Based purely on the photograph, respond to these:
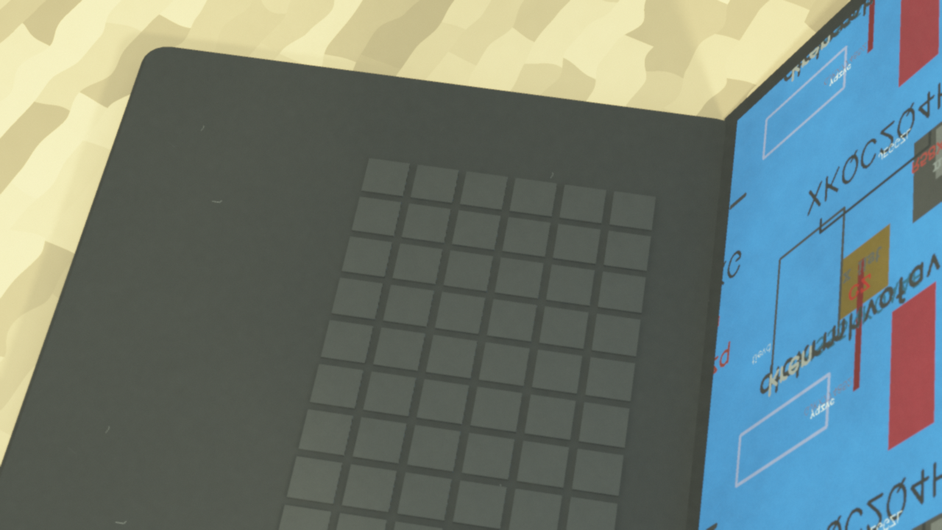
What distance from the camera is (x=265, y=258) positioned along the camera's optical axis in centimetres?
68.0

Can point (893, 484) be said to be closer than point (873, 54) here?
Yes

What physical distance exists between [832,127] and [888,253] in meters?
0.08

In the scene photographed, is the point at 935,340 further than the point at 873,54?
No

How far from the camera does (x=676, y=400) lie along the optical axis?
64.7 centimetres

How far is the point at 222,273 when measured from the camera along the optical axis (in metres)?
0.68

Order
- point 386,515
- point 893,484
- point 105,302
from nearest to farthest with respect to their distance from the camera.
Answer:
point 893,484
point 386,515
point 105,302

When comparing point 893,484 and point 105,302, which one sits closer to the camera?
point 893,484

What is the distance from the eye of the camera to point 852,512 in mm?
527

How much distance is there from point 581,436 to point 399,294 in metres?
0.09

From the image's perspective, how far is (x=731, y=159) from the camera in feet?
2.31

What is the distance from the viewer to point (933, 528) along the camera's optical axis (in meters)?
0.49

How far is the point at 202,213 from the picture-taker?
2.268 feet

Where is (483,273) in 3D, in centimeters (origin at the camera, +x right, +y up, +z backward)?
(0.5, -0.3, -67.7)

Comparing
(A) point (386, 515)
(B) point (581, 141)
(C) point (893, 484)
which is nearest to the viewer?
(C) point (893, 484)

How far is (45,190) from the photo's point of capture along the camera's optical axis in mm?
711

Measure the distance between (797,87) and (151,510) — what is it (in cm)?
27.7

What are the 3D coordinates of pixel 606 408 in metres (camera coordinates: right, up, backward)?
(0.047, -0.050, -0.644)

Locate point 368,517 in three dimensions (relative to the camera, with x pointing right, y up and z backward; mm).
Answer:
(-35, -85, -619)

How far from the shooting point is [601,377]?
0.65 metres

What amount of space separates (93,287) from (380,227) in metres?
0.11

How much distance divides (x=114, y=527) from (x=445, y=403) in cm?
12.1

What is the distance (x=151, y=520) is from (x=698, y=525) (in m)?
0.18
